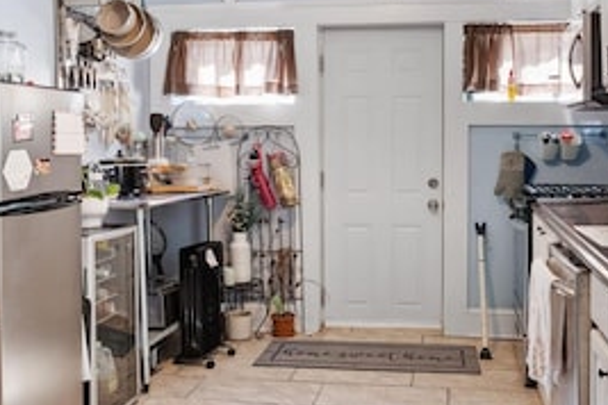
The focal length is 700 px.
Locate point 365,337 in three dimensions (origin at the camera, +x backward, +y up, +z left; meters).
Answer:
(-4.49, -0.86, -0.40)

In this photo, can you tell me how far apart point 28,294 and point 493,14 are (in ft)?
10.2

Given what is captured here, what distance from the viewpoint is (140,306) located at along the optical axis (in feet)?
11.7

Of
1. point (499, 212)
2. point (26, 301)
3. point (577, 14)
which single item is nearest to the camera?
point (26, 301)

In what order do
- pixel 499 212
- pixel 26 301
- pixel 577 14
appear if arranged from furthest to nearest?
1. pixel 499 212
2. pixel 577 14
3. pixel 26 301

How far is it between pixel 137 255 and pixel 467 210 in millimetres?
2091

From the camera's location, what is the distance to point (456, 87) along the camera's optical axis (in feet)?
14.2

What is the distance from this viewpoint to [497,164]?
14.4 feet

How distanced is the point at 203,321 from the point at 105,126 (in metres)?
1.28

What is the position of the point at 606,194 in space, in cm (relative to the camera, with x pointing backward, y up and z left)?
(-362, 5, -163)

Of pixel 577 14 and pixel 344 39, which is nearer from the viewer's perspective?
pixel 577 14

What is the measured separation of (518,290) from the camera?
435 cm

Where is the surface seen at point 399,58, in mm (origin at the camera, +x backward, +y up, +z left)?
(-4536, 966, -643)

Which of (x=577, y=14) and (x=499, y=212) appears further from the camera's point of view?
(x=499, y=212)

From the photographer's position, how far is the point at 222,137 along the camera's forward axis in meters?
4.68

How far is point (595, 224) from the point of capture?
2550 millimetres

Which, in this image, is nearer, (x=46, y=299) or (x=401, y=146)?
(x=46, y=299)

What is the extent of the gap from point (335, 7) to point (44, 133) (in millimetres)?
2300

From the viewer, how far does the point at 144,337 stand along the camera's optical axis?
3648mm

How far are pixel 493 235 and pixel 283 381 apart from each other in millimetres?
1647

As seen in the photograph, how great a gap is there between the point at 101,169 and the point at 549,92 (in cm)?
272

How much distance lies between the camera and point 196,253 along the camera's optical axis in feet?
13.3

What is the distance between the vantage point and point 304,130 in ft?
14.9
